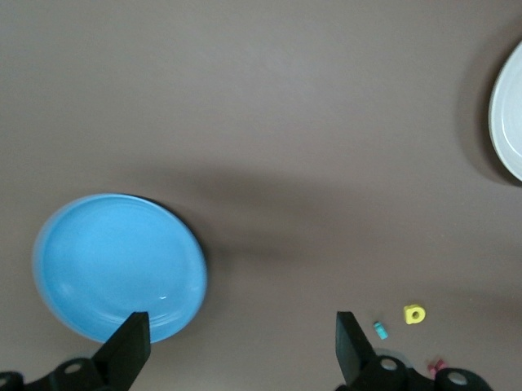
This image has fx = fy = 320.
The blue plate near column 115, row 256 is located 29 cm from the end effector's fingertips.
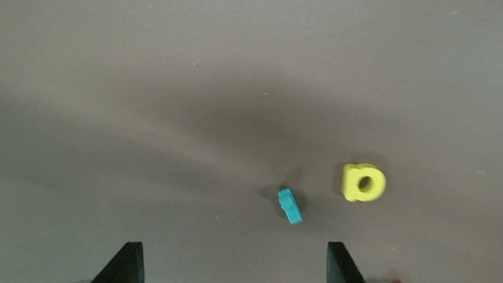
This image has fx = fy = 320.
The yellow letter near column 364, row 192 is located 9 cm from the end effector's fingertips.
